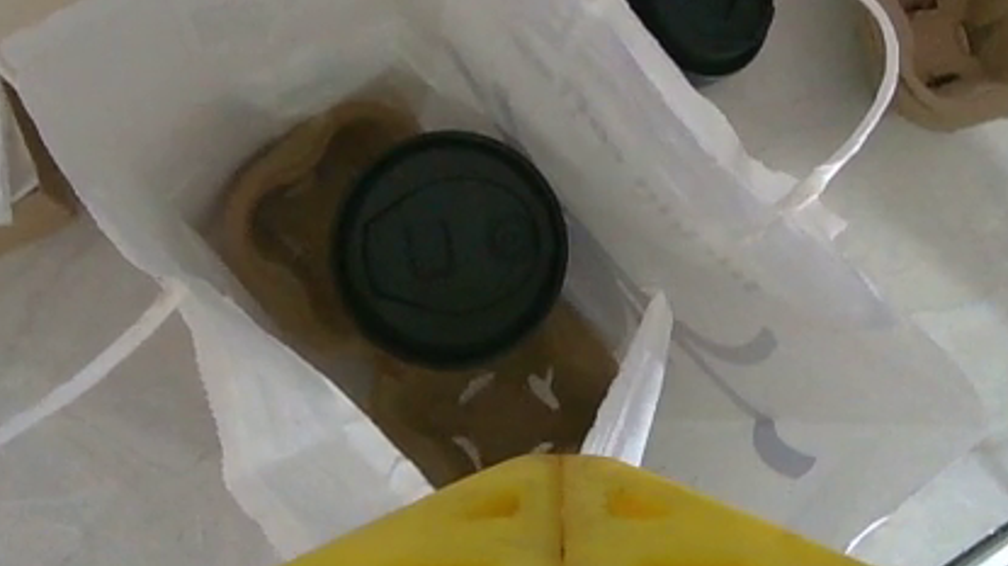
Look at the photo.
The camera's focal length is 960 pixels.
The real-world width of the takeout coffee @ column 450, row 246 is close to 3 inches.
Comparing the brown cardboard carrier @ column 290, row 200 and the takeout coffee @ column 450, row 246, the more distant object is the brown cardboard carrier.
